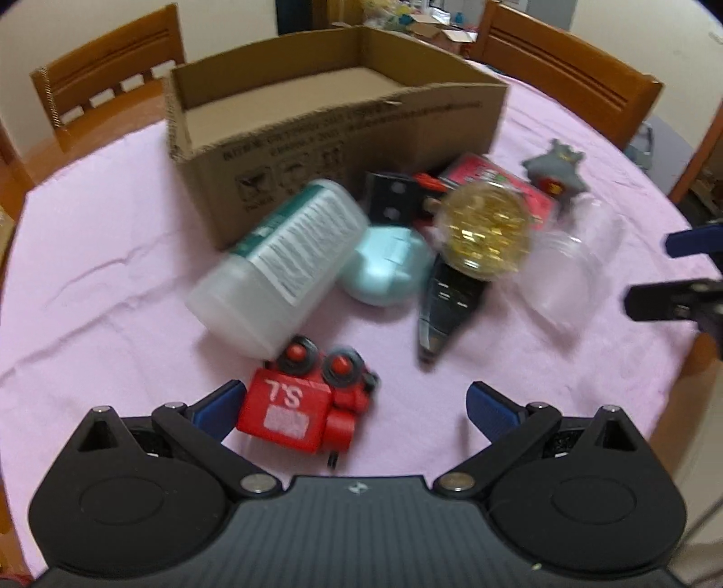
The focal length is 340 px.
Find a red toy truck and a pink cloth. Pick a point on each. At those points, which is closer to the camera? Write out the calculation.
Red toy truck: at (305, 403), depth ≈ 13.2 cm
Pink cloth: at (111, 248), depth ≈ 20.8 cm
Depths: 13.2 < 20.8
Answer: red toy truck
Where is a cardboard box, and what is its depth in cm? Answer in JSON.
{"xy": [405, 121], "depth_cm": 19.5}
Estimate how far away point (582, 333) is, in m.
0.18
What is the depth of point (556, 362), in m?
0.17
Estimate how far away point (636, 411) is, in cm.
15.5
